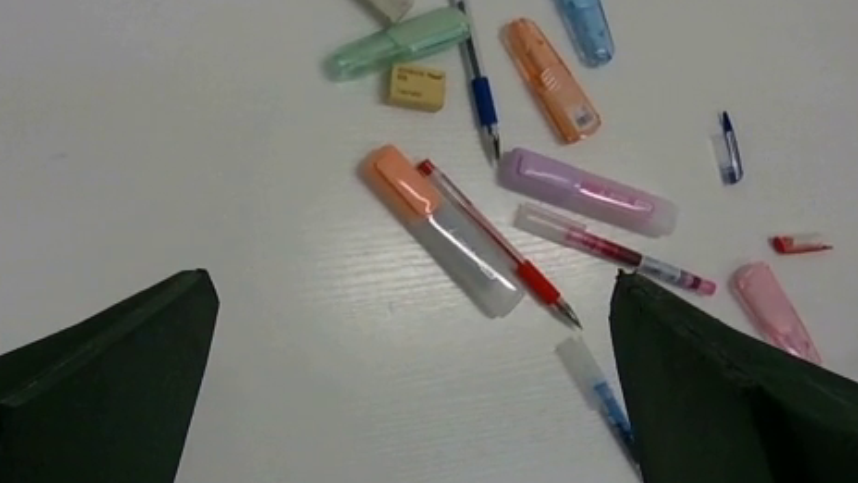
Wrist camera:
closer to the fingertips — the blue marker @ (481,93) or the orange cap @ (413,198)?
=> orange cap
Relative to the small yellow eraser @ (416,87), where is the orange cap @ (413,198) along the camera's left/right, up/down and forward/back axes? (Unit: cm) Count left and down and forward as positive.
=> (+0.2, +6.4, -1.5)
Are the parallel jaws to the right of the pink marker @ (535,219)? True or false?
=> false
